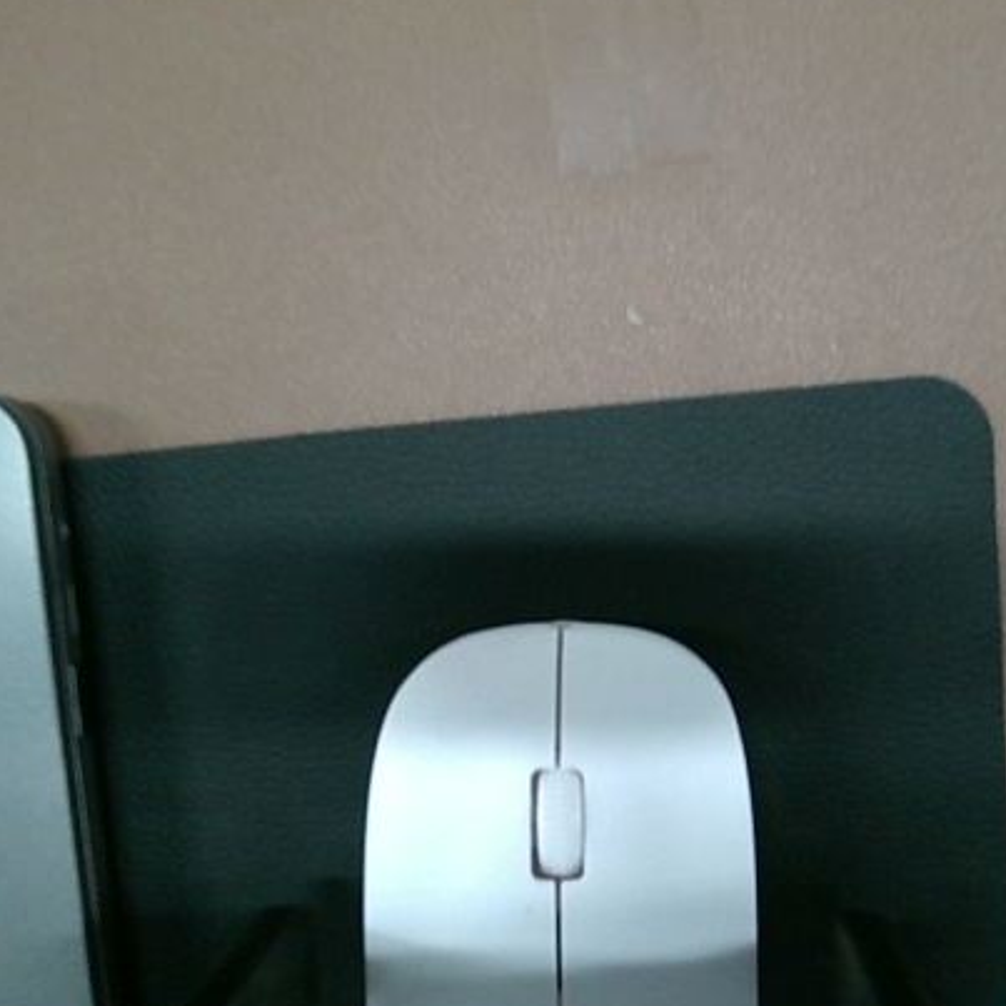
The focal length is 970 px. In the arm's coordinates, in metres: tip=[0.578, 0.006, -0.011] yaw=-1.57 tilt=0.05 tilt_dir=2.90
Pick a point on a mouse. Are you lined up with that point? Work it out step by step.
Mouse: at (562, 914)
Where the gripper would land: (573, 940)
Offset right in the image ≈ 0.001 m
Offset up in the image ≈ 0.019 m
Image right, in the arm's axes = (cos(yaw), sin(yaw)) = (cos(-1.57), sin(-1.57)) = (0.001, -1.000)
Image up, in the arm's axes = (-sin(yaw), cos(yaw)) = (1.000, 0.001)
Move = offset right * image right + offset up * image up = 0.001 * (0.001, -1.000) + 0.019 * (1.000, 0.001) = (0.019, -0.001) m
Target = tip + move = (0.578, 0.006) + (0.019, -0.001) = (0.597, 0.005) m
Length of the move = sqrt(0.019^2 + (-0.001)^2) = 0.019 m
Lined up (within 0.02 m)? 0.019 < 0.02, so yes
